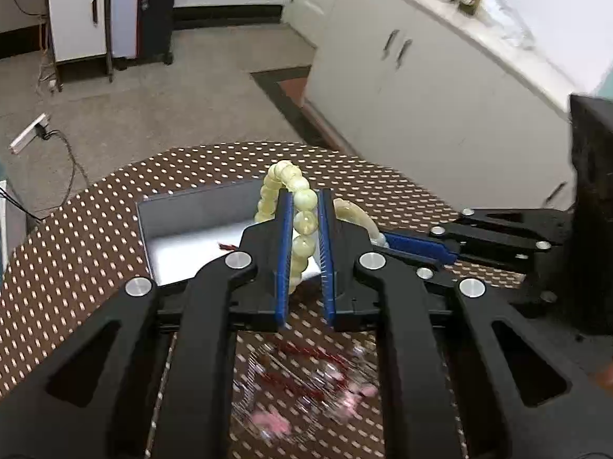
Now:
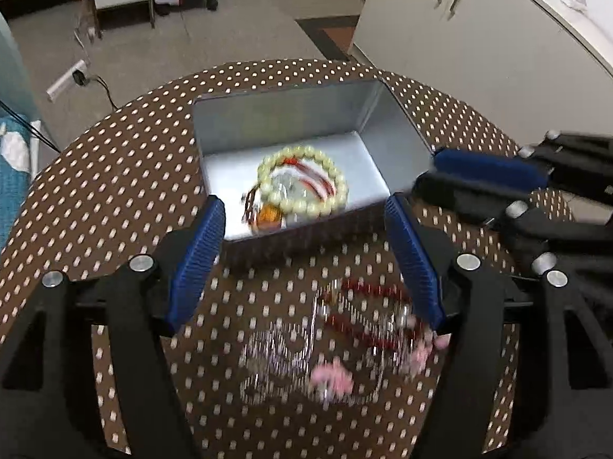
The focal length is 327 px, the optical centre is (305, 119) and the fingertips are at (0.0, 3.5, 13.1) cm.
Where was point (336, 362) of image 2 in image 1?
[272, 409]
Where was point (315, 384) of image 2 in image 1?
[257, 426]
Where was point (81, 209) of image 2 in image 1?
[62, 278]
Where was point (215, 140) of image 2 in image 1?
[167, 224]
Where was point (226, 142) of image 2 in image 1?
[179, 227]
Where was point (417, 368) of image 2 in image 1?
[347, 413]
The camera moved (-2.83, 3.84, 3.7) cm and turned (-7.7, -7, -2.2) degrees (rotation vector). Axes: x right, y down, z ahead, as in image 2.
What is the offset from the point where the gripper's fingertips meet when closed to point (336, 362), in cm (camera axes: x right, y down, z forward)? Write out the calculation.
In image 1: (272, 409)
Lens distortion: too large to triangulate
Depth by eye ≈ 15.7 cm
Right of the camera ≈ 1.9 cm
Down from the camera ≈ 14.8 cm
Offset = (right, down, depth) - fingertips = (1.9, 14.8, 15.7) - (0.0, 3.5, 13.1) = (1.9, 11.3, 2.6) cm
Between the fingers? no
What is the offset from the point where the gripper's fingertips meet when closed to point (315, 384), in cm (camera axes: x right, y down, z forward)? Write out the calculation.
In image 1: (257, 426)
Lens distortion: too large to triangulate
Depth by eye ≈ 14.3 cm
Right of the camera ≈ 0.6 cm
Down from the camera ≈ 15.4 cm
Offset = (right, down, depth) - fingertips = (0.6, 15.4, 14.3) - (0.0, 3.5, 13.1) = (0.6, 11.9, 1.2) cm
Between the fingers? no
